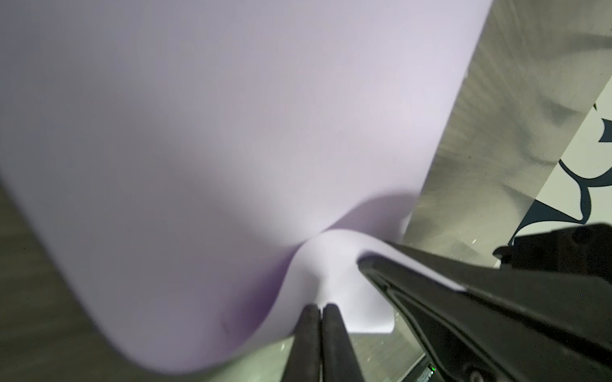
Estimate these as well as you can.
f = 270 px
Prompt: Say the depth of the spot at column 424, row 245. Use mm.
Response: 160mm.

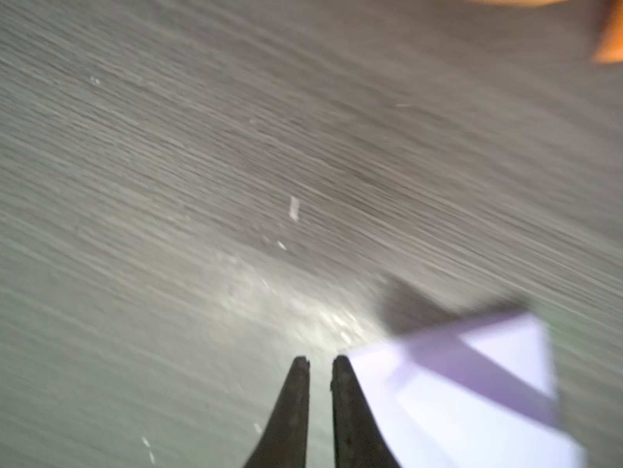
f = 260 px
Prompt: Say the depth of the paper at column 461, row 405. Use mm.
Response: 140mm.

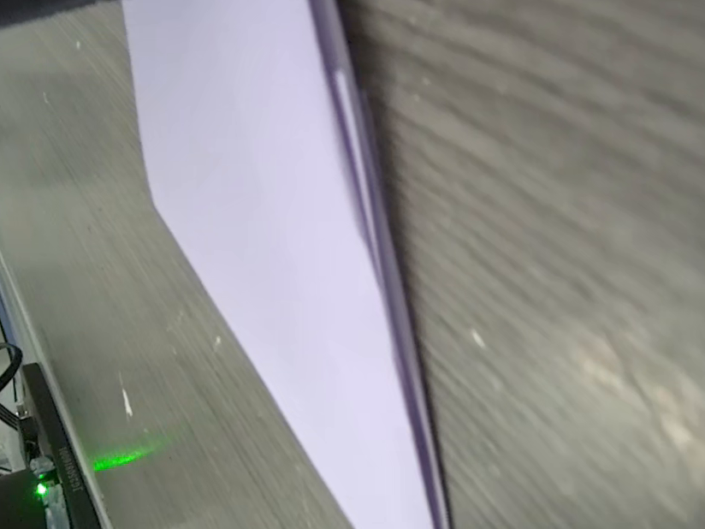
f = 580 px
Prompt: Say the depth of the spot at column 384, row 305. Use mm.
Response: 88mm.

